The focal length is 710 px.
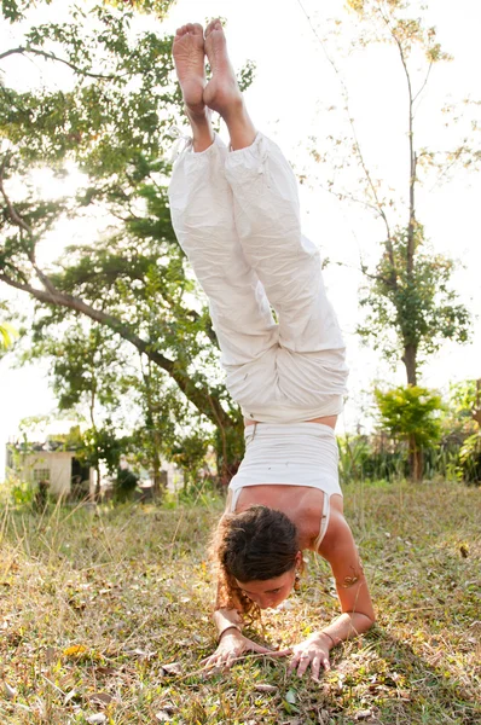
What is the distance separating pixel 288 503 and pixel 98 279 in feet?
34.3

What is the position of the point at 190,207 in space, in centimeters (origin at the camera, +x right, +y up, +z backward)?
(-20, 63, -287)

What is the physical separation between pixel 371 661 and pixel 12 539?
300 cm

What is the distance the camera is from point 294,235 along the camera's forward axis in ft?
9.28

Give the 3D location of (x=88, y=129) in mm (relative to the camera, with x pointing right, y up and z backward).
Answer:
(-1685, 2584, -7906)

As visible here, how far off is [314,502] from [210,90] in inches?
64.8

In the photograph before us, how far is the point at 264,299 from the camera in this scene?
3.21 meters

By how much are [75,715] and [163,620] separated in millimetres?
982

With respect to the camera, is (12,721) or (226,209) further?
(226,209)

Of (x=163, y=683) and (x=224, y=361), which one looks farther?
(x=224, y=361)

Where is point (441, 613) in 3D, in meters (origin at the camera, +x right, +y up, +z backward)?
(0.92, -1.15, -3.27)

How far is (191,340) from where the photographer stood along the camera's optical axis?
28.8 feet

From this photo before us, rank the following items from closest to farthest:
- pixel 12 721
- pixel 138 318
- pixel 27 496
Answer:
pixel 12 721 < pixel 27 496 < pixel 138 318

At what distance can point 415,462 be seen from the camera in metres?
9.74

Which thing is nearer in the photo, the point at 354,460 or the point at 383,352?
the point at 354,460

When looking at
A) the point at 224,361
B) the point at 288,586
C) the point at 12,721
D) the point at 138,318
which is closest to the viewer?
the point at 12,721

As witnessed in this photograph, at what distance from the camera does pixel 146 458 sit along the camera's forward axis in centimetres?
1018

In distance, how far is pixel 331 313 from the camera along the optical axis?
3.07 metres

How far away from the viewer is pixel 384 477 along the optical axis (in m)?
9.89

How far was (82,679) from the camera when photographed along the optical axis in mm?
2562

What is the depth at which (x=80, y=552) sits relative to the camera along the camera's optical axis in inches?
176

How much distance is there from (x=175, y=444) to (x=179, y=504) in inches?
77.4

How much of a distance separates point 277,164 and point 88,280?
33.9ft
